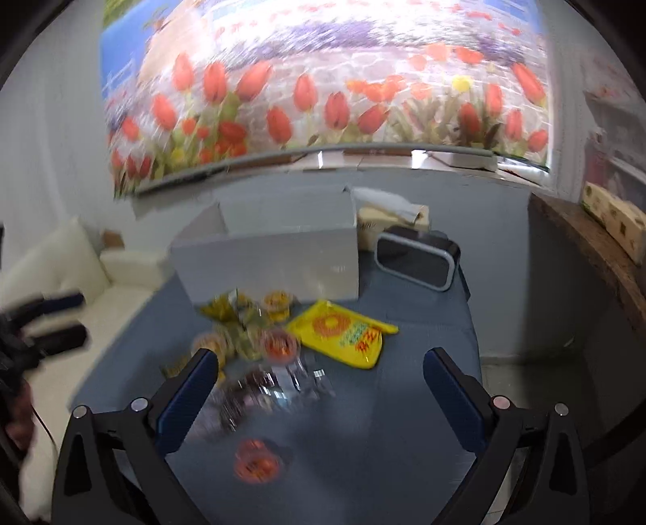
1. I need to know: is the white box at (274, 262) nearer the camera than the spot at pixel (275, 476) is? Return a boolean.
False
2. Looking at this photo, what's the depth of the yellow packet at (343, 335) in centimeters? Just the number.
28.9
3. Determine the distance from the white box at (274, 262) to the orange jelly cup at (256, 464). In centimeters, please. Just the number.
24.9
